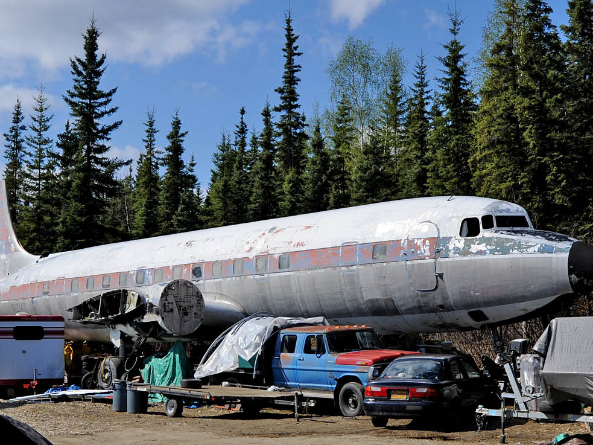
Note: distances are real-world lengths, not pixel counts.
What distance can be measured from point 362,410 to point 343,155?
4942 cm

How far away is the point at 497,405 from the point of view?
17366mm

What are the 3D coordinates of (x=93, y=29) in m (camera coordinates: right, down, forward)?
(-14.37, -13.60, 58.19)

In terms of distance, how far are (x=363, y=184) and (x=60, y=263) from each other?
2578 cm

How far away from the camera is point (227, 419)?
1870 centimetres

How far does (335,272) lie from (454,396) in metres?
7.21

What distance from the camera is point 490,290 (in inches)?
789

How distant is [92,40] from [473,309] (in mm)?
44728

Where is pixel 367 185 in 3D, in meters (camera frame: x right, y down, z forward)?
(4.60, -2.40, 54.26)

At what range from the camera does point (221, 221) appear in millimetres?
58142

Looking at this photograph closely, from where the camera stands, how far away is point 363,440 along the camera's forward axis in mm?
14879

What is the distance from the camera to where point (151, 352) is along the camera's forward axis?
25.4m

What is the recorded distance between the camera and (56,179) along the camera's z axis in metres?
61.3

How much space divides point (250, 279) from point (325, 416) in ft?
23.6

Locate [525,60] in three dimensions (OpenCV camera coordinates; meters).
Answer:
(10.51, -7.42, 39.30)

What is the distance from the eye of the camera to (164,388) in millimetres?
19617

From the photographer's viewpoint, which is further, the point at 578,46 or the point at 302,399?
the point at 578,46

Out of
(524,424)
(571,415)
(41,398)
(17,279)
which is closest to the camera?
(571,415)

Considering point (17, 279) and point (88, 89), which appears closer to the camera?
point (17, 279)

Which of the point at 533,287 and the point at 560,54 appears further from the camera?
the point at 560,54

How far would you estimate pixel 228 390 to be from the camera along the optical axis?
19.6 metres

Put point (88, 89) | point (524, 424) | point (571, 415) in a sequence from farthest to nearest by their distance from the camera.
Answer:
point (88, 89) → point (524, 424) → point (571, 415)

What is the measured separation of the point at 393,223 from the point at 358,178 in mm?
32168
